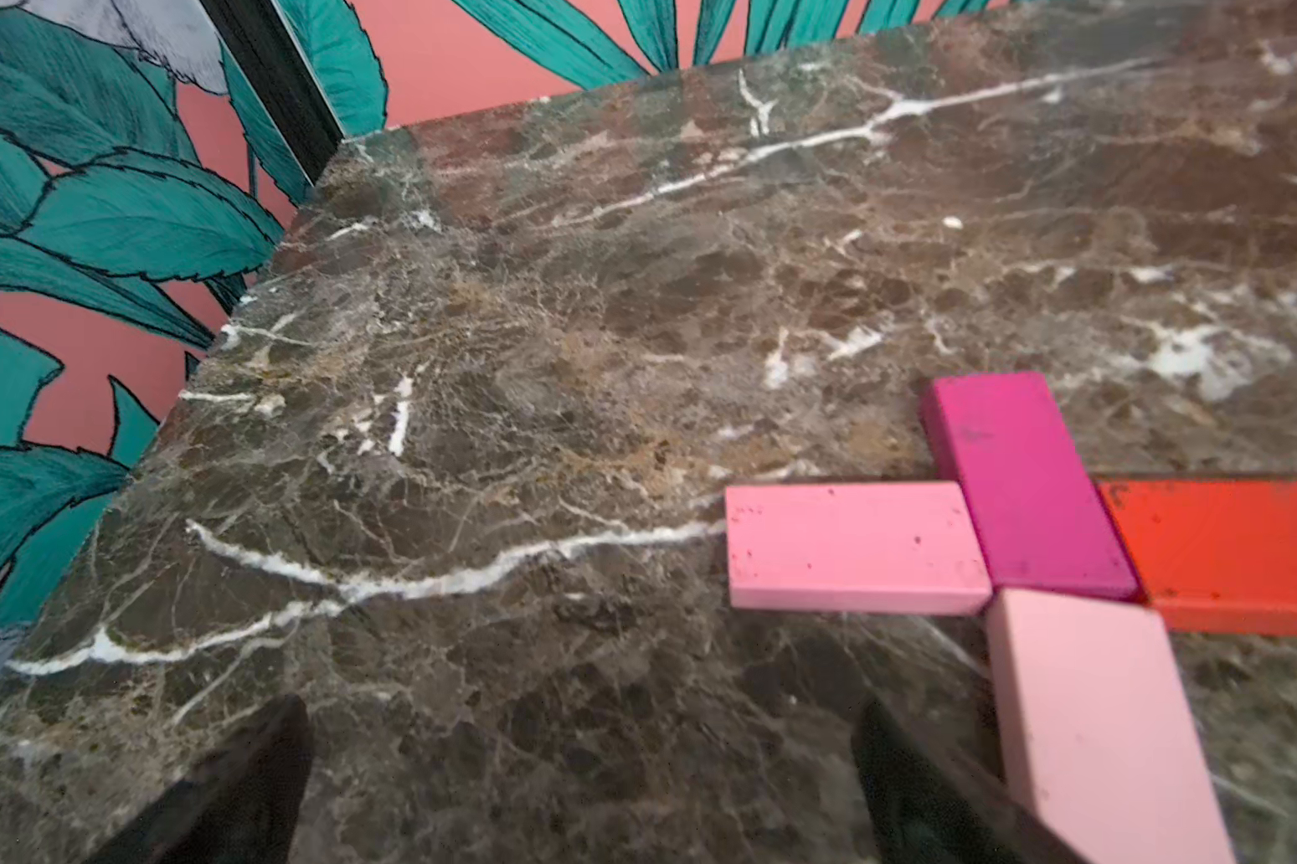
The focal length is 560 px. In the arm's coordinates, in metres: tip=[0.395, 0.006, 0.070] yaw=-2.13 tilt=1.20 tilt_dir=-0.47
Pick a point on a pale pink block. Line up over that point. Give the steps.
Pale pink block: pixel (874, 547)
Going straight down, the gripper lands at: (632, 787)
Offset right in the image: about 0.069 m
Offset up in the image: about 0.044 m
Image right, in the arm's axes = (cos(yaw), sin(yaw)) = (cos(-2.13), sin(-2.13)) = (-0.531, -0.848)
Image up, in the arm's axes = (-sin(yaw), cos(yaw)) = (0.848, -0.531)
Move = offset right * image right + offset up * image up = 0.069 * (-0.531, -0.848) + 0.044 * (0.848, -0.531) = (0.001, -0.082) m
Goal = tip + move = (0.395, 0.006) + (0.001, -0.082) = (0.396, -0.076) m
Length of the move = sqrt(0.001^2 + (-0.082)^2) = 0.082 m
Lined up before the move (within 0.02 m)? 0.082 >= 0.02, so no
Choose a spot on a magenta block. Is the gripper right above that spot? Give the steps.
Magenta block: pixel (991, 417)
Going straight down, the gripper lands at: (632, 787)
Offset right in the image: about 0.110 m
Offset up in the image: about 0.076 m
Image right, in the arm's axes = (cos(yaw), sin(yaw)) = (cos(-2.13), sin(-2.13)) = (-0.531, -0.848)
Image up, in the arm's axes = (-sin(yaw), cos(yaw)) = (0.848, -0.531)
Move = offset right * image right + offset up * image up = 0.110 * (-0.531, -0.848) + 0.076 * (0.848, -0.531) = (0.006, -0.134) m
Goal = tip + move = (0.395, 0.006) + (0.006, -0.134) = (0.401, -0.128) m
Length of the move = sqrt(0.006^2 + (-0.134)^2) = 0.134 m
Lined up (within 0.02 m)? 0.134 >= 0.02, so no
